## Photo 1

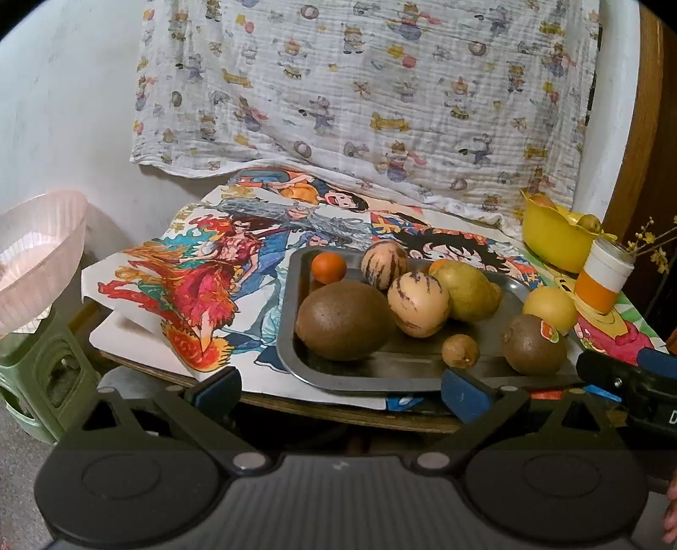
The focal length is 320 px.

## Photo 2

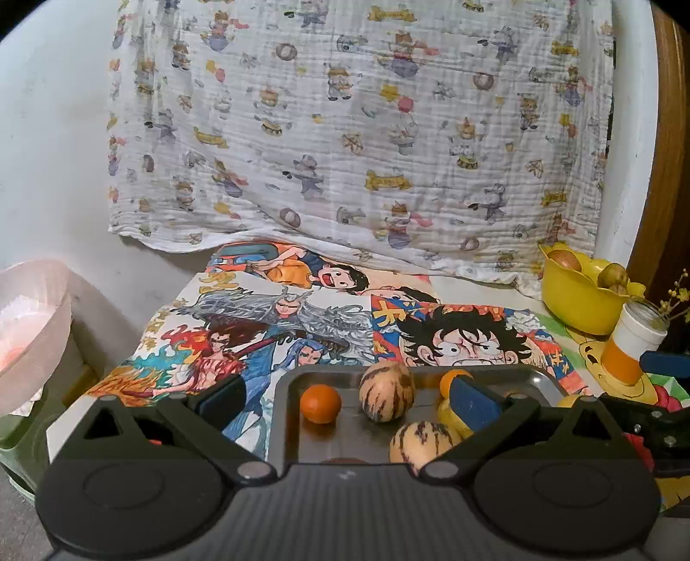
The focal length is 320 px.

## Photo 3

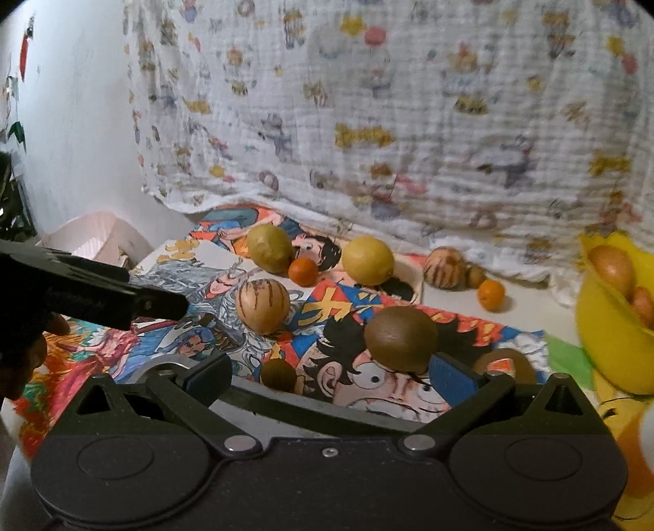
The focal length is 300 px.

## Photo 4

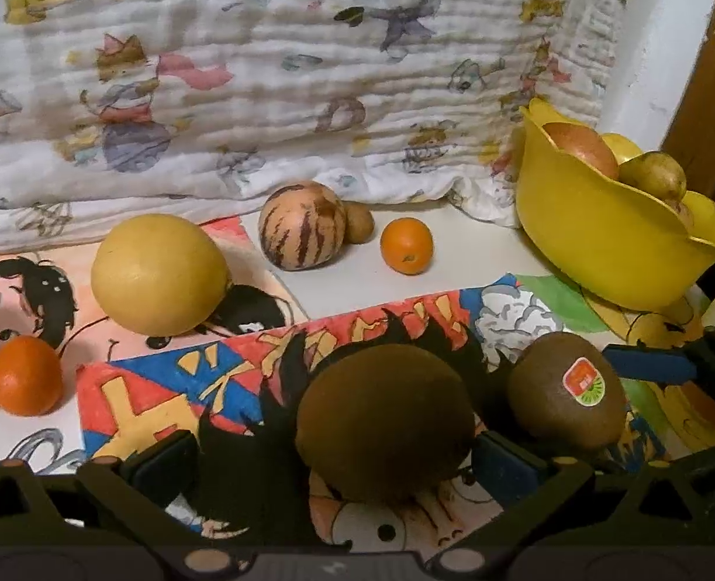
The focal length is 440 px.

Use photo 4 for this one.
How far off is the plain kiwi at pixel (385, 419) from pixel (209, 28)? roughly 201 mm
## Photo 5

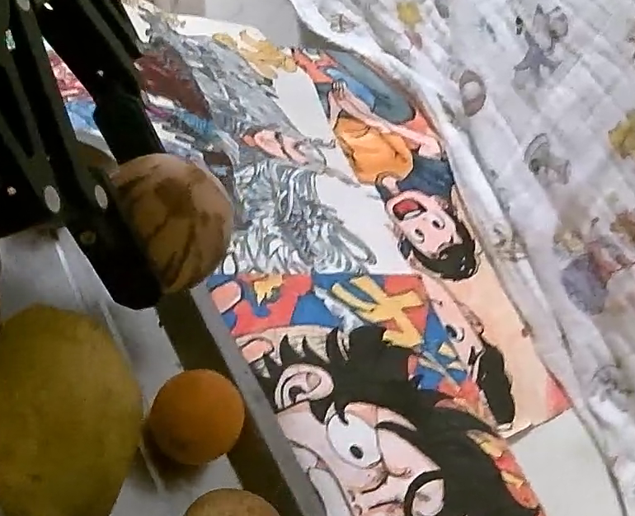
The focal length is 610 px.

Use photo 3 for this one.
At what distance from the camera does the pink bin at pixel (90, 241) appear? roughly 860 mm
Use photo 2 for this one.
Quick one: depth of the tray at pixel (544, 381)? roughly 310 mm
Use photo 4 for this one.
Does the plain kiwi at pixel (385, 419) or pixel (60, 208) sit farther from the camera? pixel (60, 208)
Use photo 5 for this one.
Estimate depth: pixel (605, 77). roughly 386 mm
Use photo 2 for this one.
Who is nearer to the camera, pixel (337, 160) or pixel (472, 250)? pixel (337, 160)
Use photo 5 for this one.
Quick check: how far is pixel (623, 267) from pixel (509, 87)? roughly 165 mm
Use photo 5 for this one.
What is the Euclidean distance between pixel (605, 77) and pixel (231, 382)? roughly 331 mm
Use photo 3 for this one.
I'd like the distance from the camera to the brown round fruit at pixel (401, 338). roughly 239 mm
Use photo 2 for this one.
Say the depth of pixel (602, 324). roughly 387 mm
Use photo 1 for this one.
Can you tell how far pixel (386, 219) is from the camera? roughly 495 mm
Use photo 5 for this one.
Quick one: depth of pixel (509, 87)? roughly 456 mm
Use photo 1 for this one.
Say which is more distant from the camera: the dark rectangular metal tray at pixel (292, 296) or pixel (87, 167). pixel (87, 167)
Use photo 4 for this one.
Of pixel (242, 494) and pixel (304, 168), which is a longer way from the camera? pixel (304, 168)
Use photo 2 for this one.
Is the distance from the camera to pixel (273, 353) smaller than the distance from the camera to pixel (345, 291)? yes
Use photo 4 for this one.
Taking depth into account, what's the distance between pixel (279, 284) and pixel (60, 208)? roughly 132 mm
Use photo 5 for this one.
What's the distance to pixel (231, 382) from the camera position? roughly 242 mm
